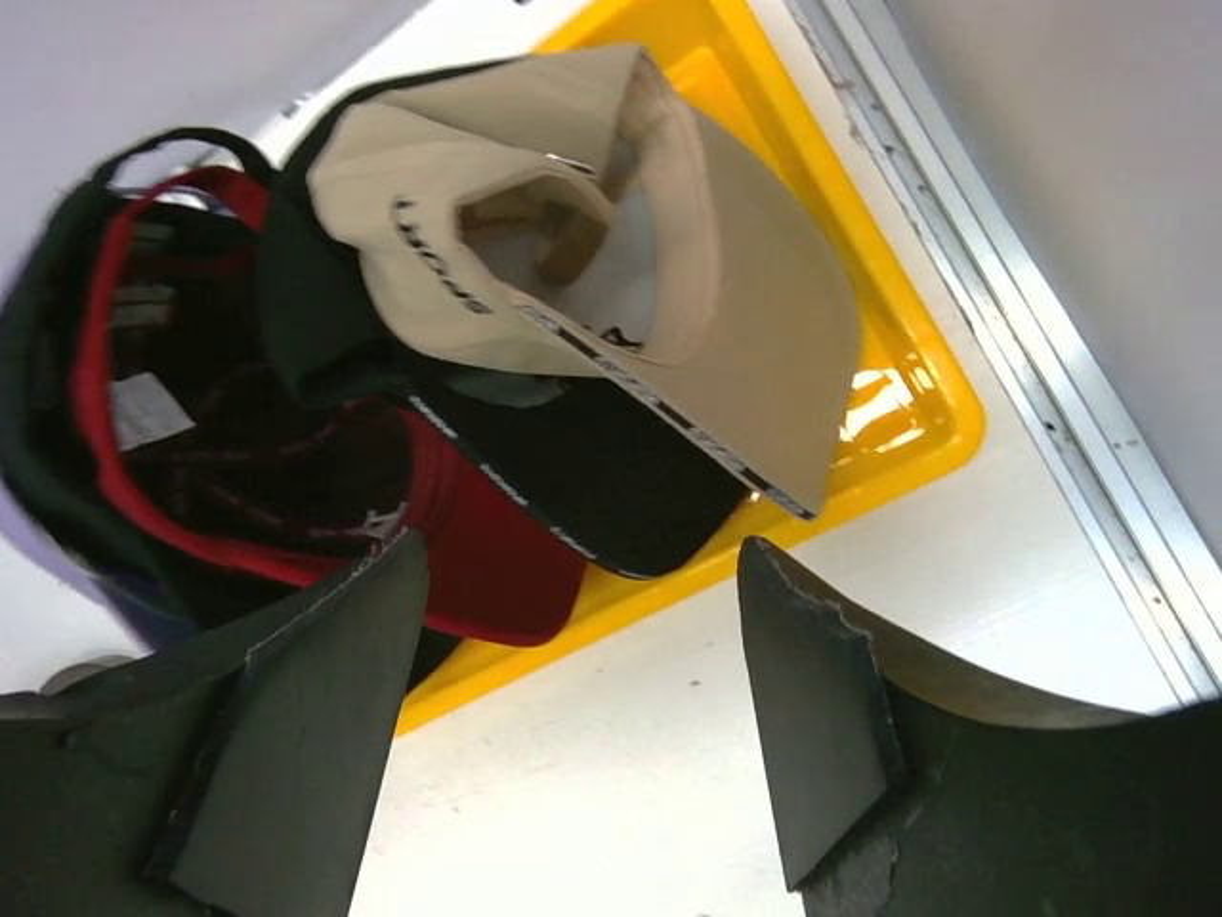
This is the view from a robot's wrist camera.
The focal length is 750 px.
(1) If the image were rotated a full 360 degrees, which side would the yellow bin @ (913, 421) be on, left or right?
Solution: right
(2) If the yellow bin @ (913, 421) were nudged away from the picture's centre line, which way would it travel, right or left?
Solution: right
